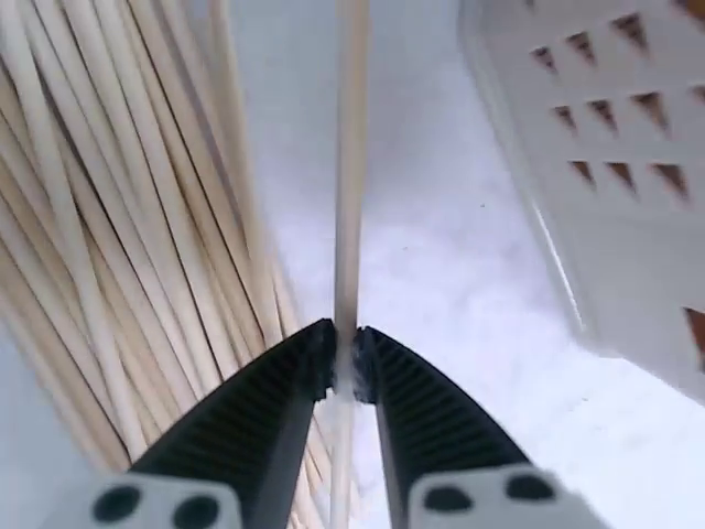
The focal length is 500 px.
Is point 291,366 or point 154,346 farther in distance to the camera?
point 154,346

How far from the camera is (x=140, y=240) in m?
0.159

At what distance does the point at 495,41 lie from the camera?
16.3 centimetres

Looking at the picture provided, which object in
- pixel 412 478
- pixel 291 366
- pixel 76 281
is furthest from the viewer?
pixel 76 281

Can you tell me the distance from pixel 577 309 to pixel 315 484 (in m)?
0.122

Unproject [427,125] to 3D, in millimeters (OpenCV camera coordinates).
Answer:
(28, -45, 172)

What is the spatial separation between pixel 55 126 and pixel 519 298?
17.1 cm

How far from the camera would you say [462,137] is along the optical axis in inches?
6.93

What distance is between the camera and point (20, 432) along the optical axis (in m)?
0.165

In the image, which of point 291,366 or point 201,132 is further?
point 201,132

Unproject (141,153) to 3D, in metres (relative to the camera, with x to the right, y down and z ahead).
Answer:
(-0.062, -0.031, 0.153)

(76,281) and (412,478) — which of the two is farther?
(76,281)

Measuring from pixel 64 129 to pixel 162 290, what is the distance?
0.056 m

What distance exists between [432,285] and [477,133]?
57 mm

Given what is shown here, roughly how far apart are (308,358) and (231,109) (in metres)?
0.084

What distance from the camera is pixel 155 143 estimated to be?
0.153 meters

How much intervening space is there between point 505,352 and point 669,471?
0.116 m

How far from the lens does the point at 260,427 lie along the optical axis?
94 mm

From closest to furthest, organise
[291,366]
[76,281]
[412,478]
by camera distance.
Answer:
[412,478], [291,366], [76,281]

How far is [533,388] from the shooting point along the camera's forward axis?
0.684ft

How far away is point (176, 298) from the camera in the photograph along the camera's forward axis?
0.541 feet

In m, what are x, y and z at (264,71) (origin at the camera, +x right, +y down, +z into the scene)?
(-0.025, -0.058, 0.157)

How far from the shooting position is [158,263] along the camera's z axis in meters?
0.161
